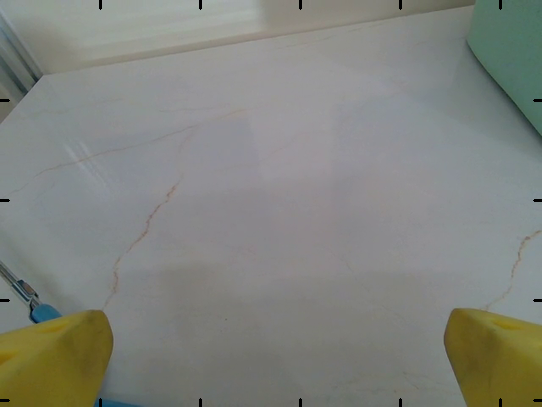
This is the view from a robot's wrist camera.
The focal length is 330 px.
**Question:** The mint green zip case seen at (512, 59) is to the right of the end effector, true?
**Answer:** Yep

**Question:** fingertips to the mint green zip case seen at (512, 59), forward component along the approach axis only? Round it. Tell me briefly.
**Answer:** About 0.18 metres, forward only.

